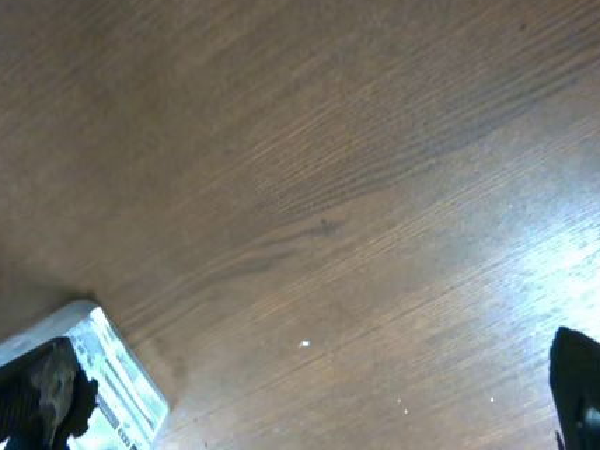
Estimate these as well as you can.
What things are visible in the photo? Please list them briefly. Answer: A silvery box-like object, two dark gripper fingers and a wooden surface.
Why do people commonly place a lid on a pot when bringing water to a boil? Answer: A lid retains heat, so the water boils more quickly.
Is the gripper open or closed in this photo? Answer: The gripper is open, with its two fingers far apart.
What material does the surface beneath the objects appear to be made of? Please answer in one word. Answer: Wood
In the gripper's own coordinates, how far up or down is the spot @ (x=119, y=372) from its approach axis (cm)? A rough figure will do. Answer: down: 16
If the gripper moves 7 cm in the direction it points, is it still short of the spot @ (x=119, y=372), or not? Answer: yes
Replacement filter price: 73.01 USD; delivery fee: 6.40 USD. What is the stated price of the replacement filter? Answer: 73.01 USD
